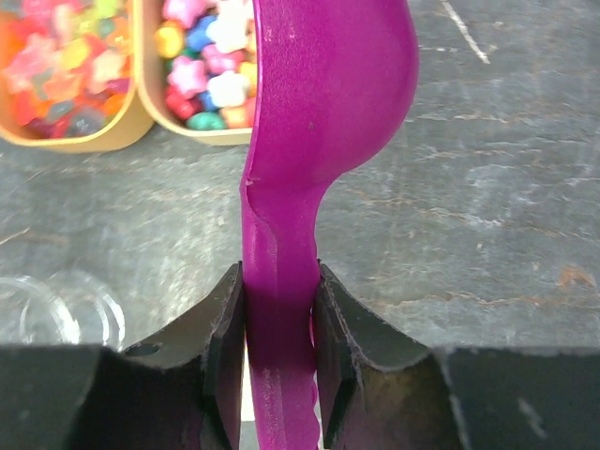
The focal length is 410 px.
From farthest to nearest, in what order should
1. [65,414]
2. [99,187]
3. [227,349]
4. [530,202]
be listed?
[99,187] → [530,202] → [227,349] → [65,414]

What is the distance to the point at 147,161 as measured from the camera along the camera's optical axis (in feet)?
0.867

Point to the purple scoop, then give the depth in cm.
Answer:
(331, 94), 8.9 cm

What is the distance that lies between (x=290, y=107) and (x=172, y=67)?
18.3cm

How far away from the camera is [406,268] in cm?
24.6

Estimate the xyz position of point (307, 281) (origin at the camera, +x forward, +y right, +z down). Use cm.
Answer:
(12.1, 0.2, 1.7)

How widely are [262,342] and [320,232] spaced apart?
0.444 feet

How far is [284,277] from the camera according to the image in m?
0.117

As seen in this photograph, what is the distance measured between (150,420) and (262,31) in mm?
74

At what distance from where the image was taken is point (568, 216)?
237mm

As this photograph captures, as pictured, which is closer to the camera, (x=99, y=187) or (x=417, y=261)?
(x=417, y=261)

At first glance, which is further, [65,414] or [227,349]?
[227,349]

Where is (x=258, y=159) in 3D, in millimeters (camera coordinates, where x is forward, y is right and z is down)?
(97, -10, -16)

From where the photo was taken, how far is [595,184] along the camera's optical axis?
0.771ft

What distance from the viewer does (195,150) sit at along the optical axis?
10.26 inches

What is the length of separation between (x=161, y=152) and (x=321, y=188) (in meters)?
0.185

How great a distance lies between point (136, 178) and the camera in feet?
0.870

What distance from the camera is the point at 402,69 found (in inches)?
3.78
